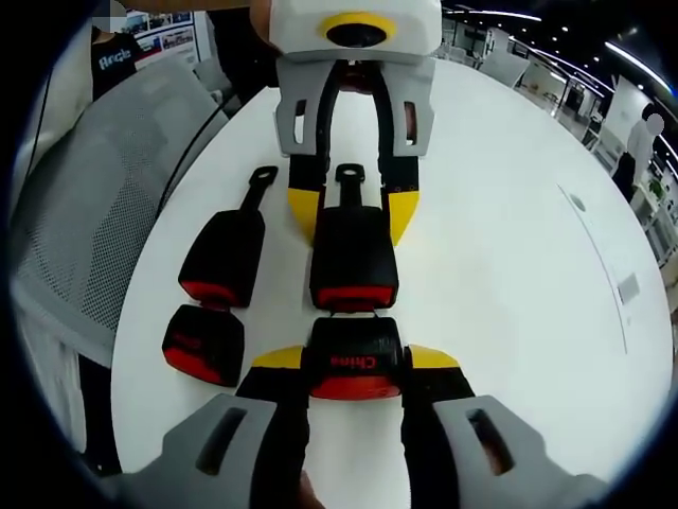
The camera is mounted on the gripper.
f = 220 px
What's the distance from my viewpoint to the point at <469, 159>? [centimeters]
Approx. 26.7 centimeters.
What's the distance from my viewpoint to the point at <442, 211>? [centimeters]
Approx. 20.3 centimeters.
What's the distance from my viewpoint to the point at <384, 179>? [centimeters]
Approx. 13.6 centimeters.
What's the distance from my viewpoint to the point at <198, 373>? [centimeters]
Approx. 9.4 centimeters.
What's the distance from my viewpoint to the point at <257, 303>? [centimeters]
Approx. 14.7 centimeters.
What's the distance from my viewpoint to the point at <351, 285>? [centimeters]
Approx. 12.3 centimeters.
